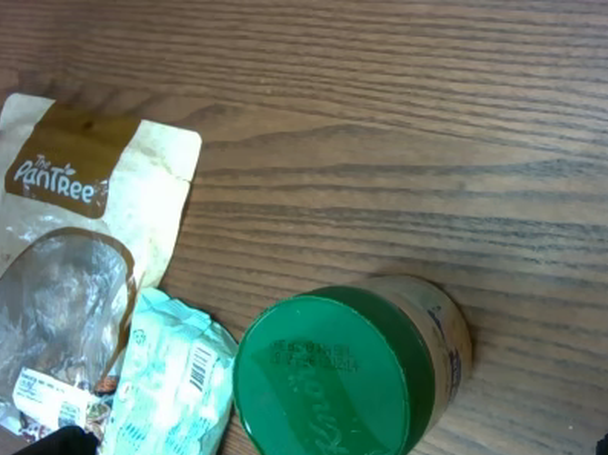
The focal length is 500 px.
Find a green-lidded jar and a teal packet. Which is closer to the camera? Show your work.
Green-lidded jar: at (353, 360), depth ≈ 15.3 cm
Teal packet: at (172, 403), depth ≈ 27.6 cm
Compare the depths: 15.3 < 27.6
Closer: green-lidded jar
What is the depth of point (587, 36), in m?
0.194
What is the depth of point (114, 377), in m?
0.298
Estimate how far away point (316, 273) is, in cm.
25.2
